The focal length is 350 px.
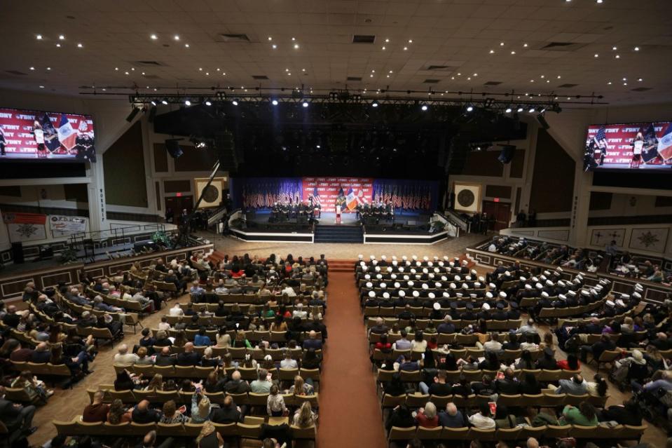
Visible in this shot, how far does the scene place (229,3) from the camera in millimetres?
6789

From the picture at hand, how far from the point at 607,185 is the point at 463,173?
9.70m

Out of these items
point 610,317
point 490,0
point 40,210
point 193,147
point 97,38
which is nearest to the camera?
point 490,0

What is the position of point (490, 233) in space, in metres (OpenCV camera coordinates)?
(10.74, 0.63, 24.42)

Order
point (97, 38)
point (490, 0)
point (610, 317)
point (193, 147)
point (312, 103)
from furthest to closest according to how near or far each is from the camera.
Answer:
point (193, 147) → point (312, 103) → point (610, 317) → point (97, 38) → point (490, 0)

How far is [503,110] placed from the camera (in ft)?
52.7

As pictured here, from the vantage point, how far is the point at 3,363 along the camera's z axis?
25.3 feet

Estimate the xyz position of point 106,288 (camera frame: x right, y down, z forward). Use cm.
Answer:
(-797, 223, 1216)

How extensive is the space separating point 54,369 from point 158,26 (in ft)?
26.0

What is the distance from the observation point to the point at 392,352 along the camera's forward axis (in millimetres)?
8375

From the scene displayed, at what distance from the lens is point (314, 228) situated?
74.0ft

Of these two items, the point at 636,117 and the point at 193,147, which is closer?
the point at 636,117

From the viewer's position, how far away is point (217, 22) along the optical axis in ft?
25.4

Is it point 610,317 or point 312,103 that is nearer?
point 610,317

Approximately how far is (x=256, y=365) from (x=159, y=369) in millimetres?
2037

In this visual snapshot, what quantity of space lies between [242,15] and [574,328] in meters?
11.6

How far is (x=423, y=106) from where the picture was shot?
14922 millimetres

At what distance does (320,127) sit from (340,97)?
17.3ft

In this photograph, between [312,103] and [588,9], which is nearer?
[588,9]

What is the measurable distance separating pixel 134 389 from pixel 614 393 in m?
10.4

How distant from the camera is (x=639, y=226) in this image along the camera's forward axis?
62.6ft

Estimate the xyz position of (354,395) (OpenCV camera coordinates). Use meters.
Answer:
(0.41, 3.82, 7.83)

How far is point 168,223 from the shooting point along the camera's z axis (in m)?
22.9
